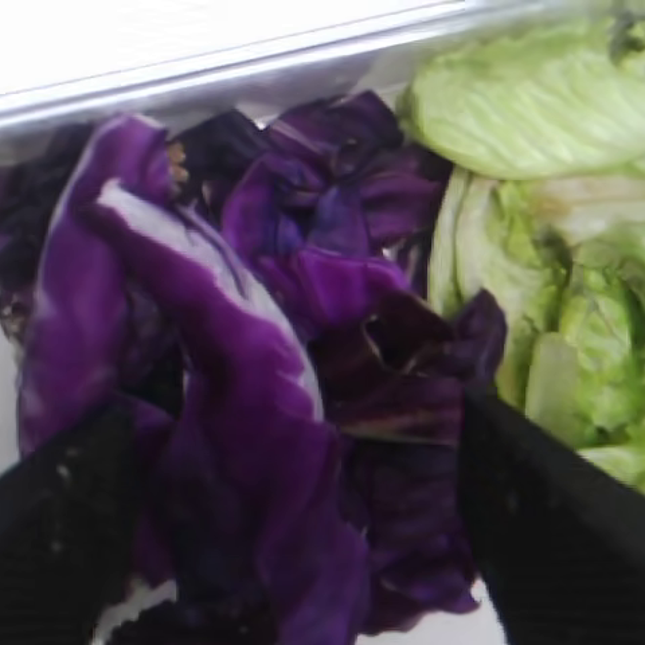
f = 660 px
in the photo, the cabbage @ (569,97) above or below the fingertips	above
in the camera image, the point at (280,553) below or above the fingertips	below
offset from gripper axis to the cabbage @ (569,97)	right by 5.8 cm, up by 5.7 cm
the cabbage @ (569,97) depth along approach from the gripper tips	4.3 cm
